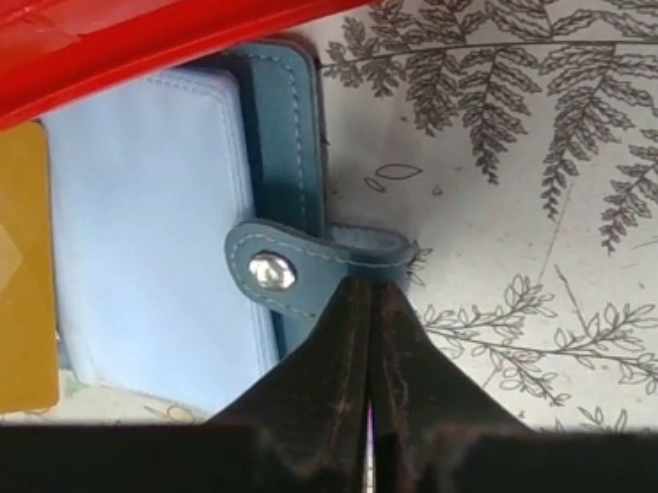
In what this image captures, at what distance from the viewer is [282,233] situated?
149 millimetres

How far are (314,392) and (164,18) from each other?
0.181ft

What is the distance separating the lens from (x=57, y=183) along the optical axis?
6.95 inches

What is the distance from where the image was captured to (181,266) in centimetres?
17.4

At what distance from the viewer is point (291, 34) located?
0.141 m

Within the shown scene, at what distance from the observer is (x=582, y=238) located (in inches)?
5.64

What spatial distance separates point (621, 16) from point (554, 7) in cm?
1.1

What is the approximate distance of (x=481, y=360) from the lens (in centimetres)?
17.0

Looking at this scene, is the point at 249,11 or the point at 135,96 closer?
the point at 249,11

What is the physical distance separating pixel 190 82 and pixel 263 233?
3.2cm

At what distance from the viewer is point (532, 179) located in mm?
140

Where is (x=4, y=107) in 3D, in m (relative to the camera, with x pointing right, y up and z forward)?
(-0.054, 0.023, 0.129)

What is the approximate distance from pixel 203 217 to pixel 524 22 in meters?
0.076

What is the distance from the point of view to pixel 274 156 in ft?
0.493

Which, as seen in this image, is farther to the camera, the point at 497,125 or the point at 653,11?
the point at 497,125

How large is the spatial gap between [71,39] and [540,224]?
0.088m

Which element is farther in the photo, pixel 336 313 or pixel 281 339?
pixel 281 339

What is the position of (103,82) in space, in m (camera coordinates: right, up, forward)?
(-0.035, 0.026, 0.121)

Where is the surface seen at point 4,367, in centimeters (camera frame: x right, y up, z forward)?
(-8.1, -3.0, 19.9)

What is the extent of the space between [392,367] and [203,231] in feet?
0.255

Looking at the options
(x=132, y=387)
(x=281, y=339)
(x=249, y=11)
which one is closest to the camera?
(x=249, y=11)

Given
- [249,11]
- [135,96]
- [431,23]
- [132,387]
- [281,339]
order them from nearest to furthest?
[249,11] < [431,23] < [135,96] < [281,339] < [132,387]

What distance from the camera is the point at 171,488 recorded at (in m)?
0.033
